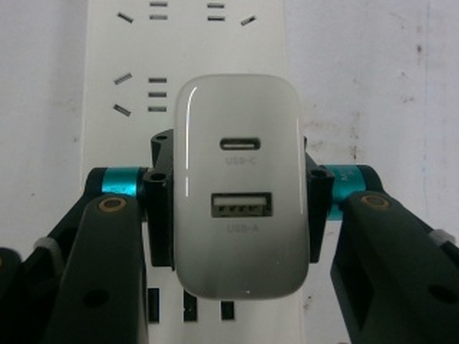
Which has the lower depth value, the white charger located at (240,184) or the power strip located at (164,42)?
The white charger

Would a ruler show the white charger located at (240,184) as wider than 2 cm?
Yes

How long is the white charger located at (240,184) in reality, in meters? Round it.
0.06 m

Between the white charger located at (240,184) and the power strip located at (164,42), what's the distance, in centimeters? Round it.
8 cm

